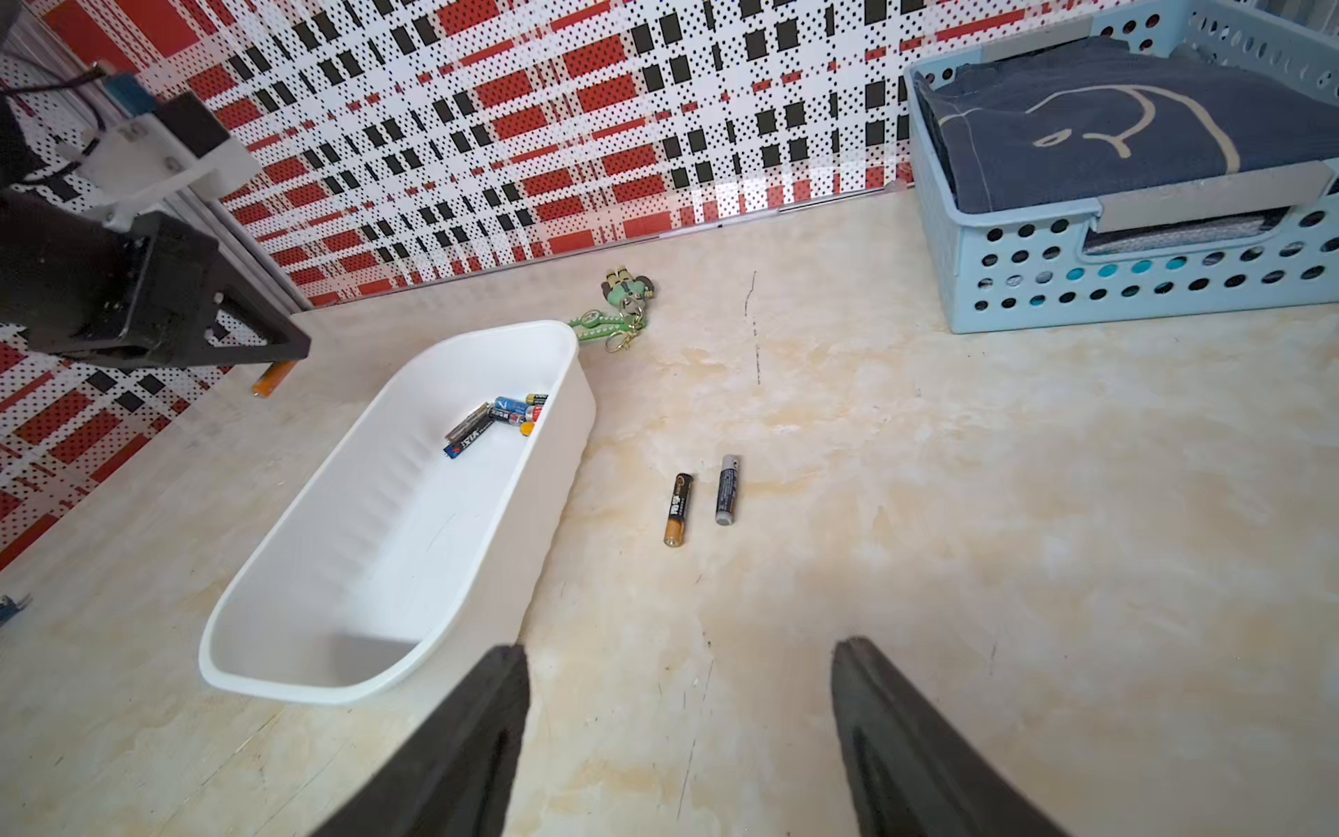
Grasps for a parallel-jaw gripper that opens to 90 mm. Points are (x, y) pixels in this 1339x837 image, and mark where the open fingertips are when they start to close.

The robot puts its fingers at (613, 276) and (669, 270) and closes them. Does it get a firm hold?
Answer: No

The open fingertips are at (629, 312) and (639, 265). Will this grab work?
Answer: No

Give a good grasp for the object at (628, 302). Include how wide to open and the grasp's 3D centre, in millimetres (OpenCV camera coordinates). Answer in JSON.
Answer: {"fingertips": [[591, 310], [664, 299]], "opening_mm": 80, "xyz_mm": [-47, -100, 465]}

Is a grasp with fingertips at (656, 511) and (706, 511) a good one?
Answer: Yes

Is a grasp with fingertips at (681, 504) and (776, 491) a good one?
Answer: No

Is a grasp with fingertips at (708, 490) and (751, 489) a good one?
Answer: Yes

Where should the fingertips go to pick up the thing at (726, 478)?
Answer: [[704, 490], [755, 489]]

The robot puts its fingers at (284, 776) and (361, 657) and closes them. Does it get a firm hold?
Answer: Yes

